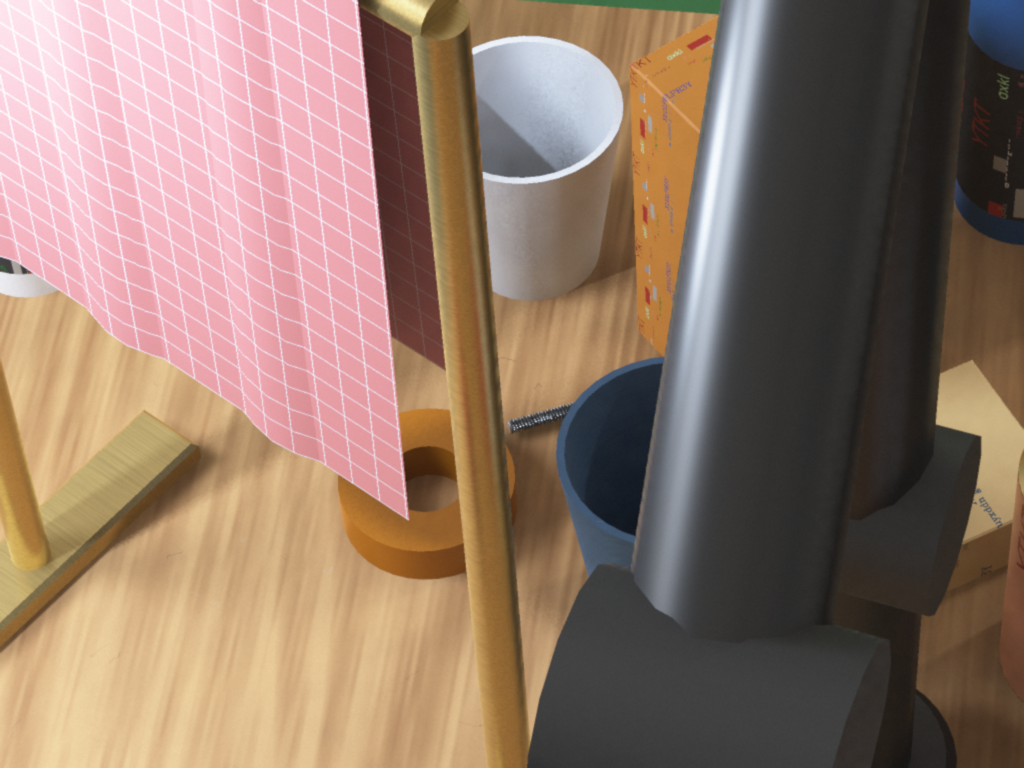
Operator: What's nearer the camera in this picture, the point at (642, 542) or the point at (503, 280)? Use a full sentence.
Robot: Depth-wise, of the point at (642, 542) and the point at (503, 280), the nearer is the point at (642, 542).
Operator: Depth comparison between the cup located at (540, 134) and the point at (895, 703): which is farther? Use a full sentence.
Robot: Of the two, the cup located at (540, 134) and the point at (895, 703), the farther is the cup located at (540, 134).
Operator: The point at (525, 434) is how far from the camera? In feet, please. Use a full sentence.
Robot: The distance between the lens and the point at (525, 434) is 4.7 ft.
Operator: Find the depth of the point at (831, 550). In feet, please. Use a full sentence.
Robot: The point at (831, 550) lies at roughly 2.6 ft from the camera.
